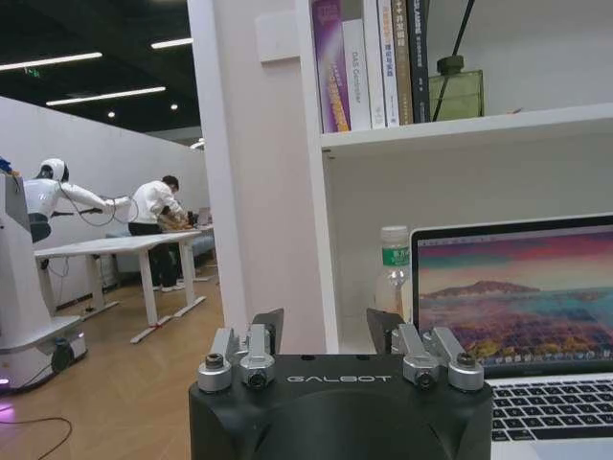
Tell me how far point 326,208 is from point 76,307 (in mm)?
4395

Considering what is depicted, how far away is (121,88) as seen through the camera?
6.444 m

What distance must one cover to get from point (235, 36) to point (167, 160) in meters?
5.940

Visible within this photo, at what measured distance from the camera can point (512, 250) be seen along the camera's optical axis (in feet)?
1.401

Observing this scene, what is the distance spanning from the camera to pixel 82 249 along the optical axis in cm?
309.6

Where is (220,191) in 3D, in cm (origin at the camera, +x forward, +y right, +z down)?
(79.9, -18.2, -9.4)

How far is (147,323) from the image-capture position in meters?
3.289

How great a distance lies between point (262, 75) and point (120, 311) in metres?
3.628

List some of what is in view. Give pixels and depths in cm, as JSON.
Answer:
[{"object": "small bottle", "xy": [393, 278], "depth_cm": 55.5}, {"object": "open laptop", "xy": [517, 327], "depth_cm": 45.5}]

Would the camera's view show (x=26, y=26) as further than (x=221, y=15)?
Yes

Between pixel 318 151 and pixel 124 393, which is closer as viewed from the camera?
pixel 318 151

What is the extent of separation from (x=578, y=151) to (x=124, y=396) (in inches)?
90.70

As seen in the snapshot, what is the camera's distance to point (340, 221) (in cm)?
77.2

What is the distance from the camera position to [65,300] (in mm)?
4048

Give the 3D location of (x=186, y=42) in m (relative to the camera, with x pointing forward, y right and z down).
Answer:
(5.696, -1.832, -2.938)

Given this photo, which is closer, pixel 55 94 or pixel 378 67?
pixel 378 67

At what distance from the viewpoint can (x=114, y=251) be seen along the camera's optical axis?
2.951m

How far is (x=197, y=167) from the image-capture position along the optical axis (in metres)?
7.067
